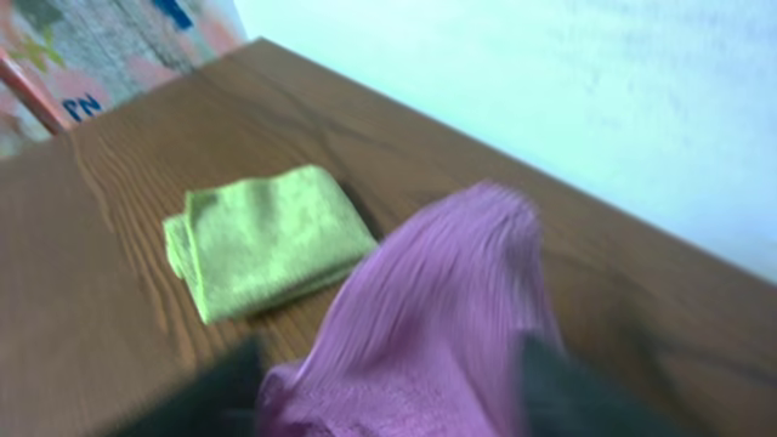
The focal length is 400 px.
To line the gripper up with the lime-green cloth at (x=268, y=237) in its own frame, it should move 9.9 centimetres to the left and 8.2 centimetres down.
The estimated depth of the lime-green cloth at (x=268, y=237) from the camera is 33.1 centimetres.
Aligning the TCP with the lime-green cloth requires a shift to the left.
